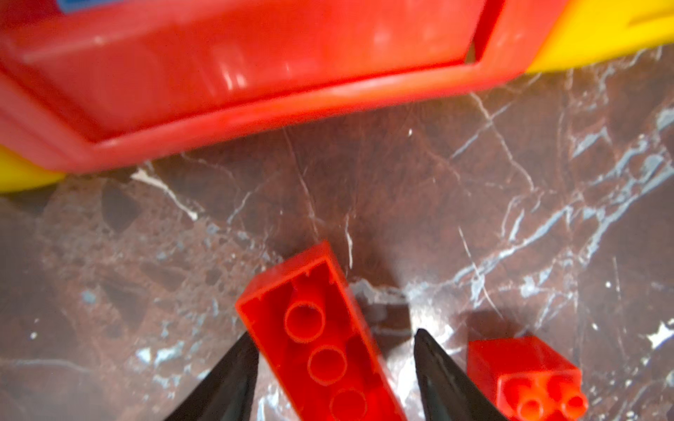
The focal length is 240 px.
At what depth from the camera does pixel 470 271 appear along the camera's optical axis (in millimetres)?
99

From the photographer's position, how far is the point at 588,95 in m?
0.092

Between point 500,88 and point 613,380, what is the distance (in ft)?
0.447

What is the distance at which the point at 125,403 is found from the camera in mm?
99

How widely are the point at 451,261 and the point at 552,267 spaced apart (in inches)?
1.75

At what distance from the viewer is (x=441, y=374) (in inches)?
2.80

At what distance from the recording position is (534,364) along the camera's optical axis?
3.51 inches

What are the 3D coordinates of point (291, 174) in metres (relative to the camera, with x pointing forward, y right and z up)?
(0.090, -0.017, 0.012)

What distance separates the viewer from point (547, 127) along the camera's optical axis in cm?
9.2

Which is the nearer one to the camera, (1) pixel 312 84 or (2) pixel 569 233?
(1) pixel 312 84

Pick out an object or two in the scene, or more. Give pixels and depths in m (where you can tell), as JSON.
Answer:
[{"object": "red bin", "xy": [256, 72], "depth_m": 0.050}, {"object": "tilted red brick", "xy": [321, 338]}]

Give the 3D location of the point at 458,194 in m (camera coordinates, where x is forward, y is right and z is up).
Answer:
(0.094, 0.049, 0.005)

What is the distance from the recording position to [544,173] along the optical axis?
9.5cm

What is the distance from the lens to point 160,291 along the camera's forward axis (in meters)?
0.093

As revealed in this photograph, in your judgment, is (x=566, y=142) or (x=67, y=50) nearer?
(x=67, y=50)

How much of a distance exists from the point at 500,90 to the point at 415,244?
0.064 metres

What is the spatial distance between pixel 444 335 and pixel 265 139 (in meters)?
0.106
